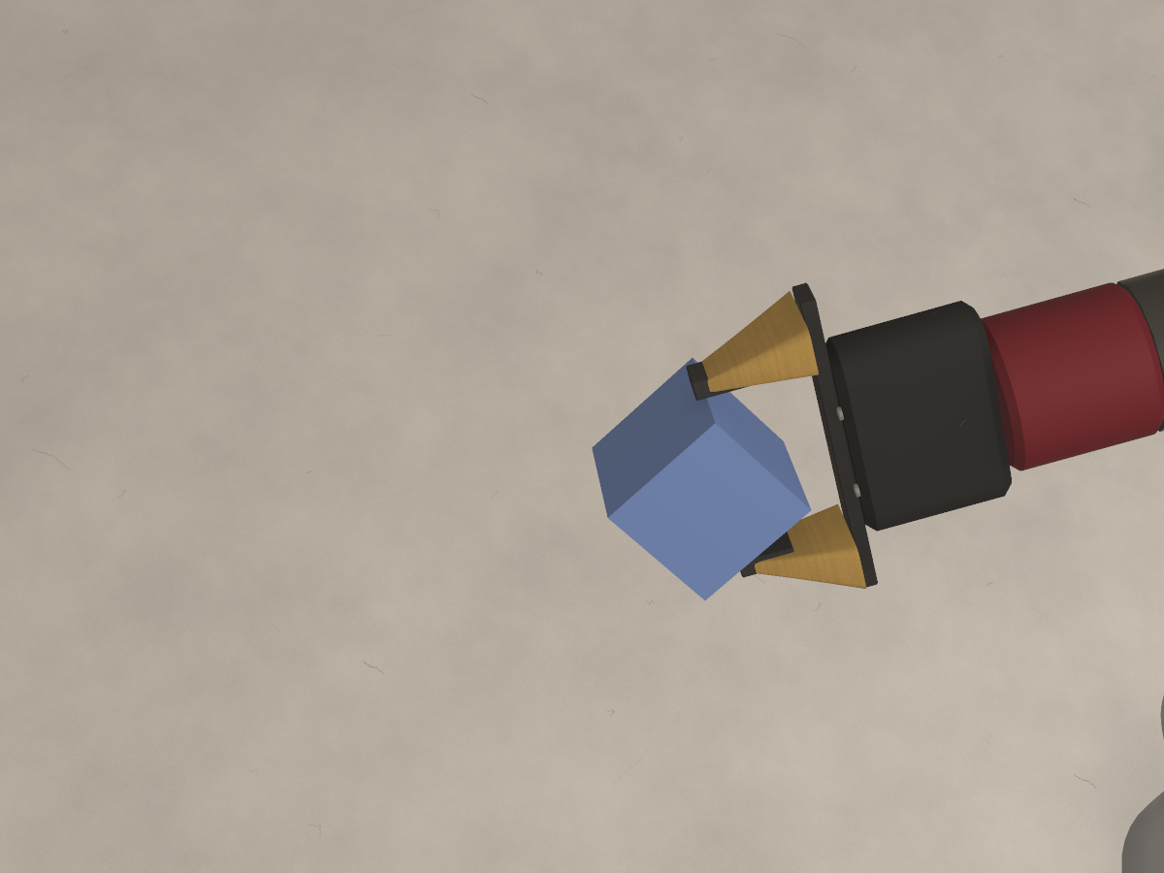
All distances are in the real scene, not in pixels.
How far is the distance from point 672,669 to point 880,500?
15.9 cm

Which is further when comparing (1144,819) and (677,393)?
(1144,819)

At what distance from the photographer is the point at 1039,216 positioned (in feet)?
3.304

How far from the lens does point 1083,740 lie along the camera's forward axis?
2.856ft

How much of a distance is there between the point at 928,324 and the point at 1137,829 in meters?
0.259

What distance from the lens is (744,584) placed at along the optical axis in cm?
88.7

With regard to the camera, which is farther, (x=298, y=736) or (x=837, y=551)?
(x=298, y=736)

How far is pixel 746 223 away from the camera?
983 millimetres

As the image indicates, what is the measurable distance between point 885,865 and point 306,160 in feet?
1.412

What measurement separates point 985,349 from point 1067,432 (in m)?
0.042

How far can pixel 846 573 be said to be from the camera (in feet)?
2.479

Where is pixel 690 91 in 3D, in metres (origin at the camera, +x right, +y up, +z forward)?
(0.055, 0.176, 1.019)

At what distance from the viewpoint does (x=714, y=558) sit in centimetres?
73.5

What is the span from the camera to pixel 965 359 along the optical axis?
2.362ft

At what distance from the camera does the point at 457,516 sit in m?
0.886

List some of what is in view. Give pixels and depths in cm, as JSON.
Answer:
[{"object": "block", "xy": [698, 483], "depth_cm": 71.9}]

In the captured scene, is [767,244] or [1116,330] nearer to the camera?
[1116,330]

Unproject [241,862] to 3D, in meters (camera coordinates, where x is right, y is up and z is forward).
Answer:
(-0.137, -0.171, 0.800)
